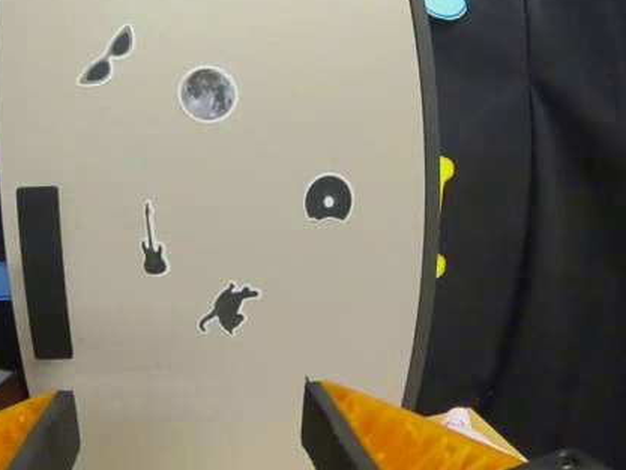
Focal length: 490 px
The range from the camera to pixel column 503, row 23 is 42.6 inches.
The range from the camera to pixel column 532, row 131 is 45.3 inches.
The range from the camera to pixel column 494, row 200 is 45.0 inches.
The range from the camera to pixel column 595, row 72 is 37.6 inches.
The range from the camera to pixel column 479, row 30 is 41.9 inches.
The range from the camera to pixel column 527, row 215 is 46.6 inches.
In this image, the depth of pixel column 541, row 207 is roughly 45.4 inches.
